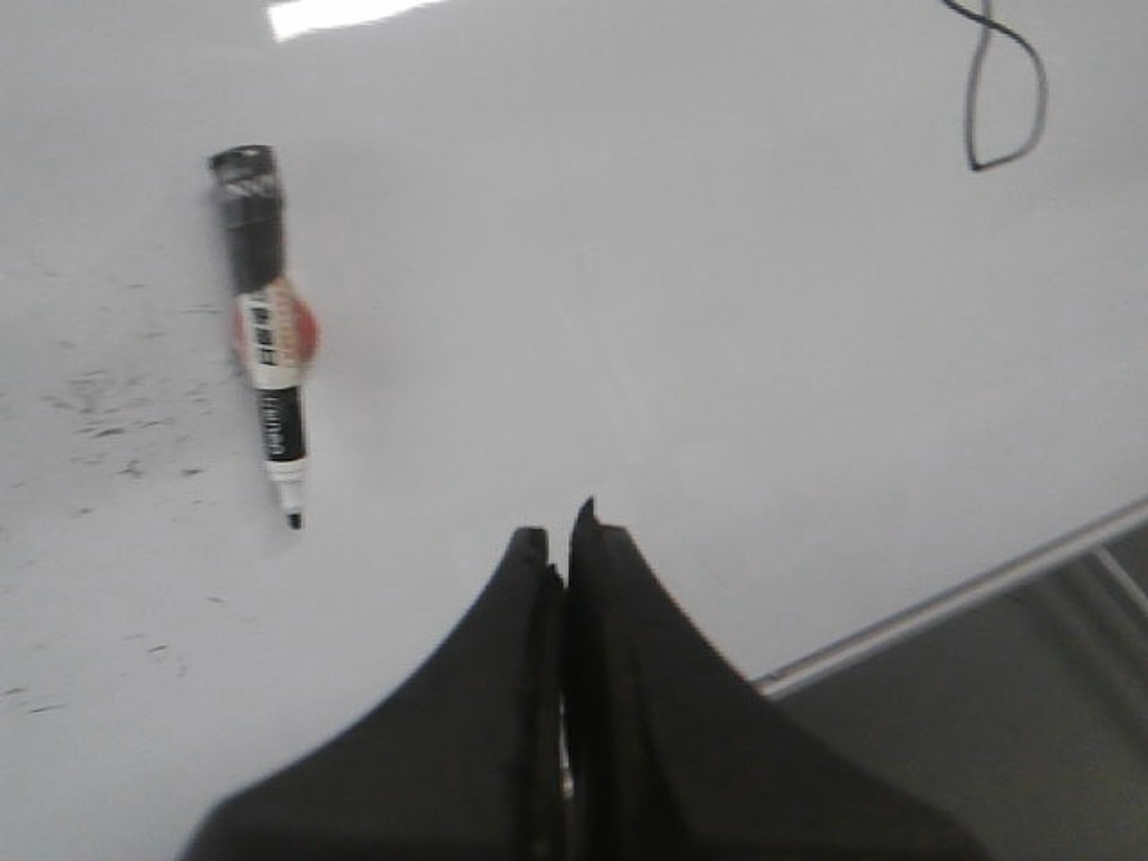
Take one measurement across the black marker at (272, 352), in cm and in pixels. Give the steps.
Real size ≈ 13.8 cm
Edges: (240, 148), (300, 525)
Size in pixels = √((300 − 240)² + (525 − 148)²) = 382 px
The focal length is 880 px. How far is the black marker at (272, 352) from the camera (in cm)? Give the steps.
Depth = focal length × real size / size in pixels = 880 × 13.8 / 382 = 31.8 cm
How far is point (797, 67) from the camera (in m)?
0.364
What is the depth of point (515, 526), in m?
0.388
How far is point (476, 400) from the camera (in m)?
0.363
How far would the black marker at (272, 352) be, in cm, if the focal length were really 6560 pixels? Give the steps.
Depth = focal length × real size / size in pixels = 6560 × 13.8 / 382 = 237.0 cm
